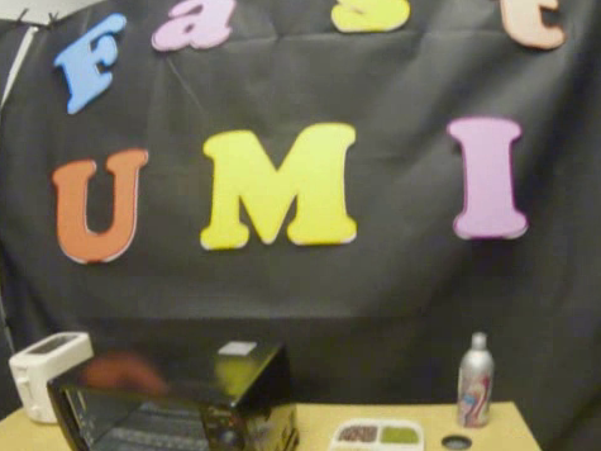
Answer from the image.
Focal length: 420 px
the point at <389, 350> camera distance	82 cm
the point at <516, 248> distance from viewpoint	77 cm
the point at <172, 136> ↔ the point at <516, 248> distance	83 cm
